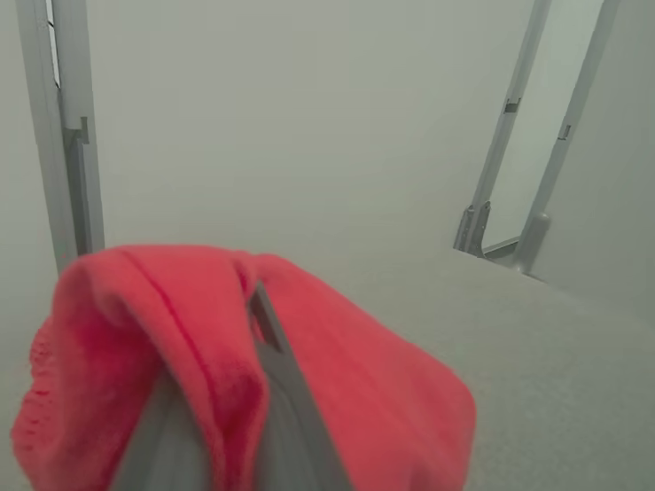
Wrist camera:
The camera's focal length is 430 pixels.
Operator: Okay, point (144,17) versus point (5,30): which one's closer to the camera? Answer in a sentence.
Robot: The nearer one is point (5,30).
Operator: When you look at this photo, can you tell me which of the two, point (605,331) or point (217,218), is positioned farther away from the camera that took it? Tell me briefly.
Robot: Point (217,218).
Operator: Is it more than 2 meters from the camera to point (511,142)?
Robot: no
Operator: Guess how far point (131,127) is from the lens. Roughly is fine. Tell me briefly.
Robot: Somewhere near 0.53 meters.
